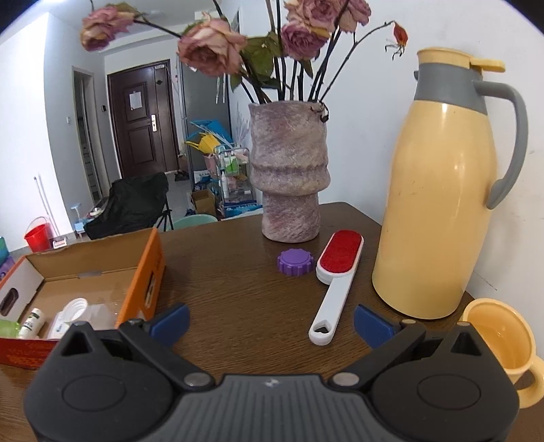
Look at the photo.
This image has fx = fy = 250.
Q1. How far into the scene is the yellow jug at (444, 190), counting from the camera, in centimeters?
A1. Somewhere near 20.0 cm.

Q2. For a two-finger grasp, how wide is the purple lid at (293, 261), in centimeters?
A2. About 5.4 cm across.

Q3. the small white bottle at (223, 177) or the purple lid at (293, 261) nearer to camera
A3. Should be the purple lid.

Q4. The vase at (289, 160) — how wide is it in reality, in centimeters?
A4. About 12.7 cm.

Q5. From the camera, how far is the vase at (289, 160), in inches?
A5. Looks like 14.3 in.

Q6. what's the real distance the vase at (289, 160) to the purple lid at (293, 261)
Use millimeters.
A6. Best guess: 152 mm.

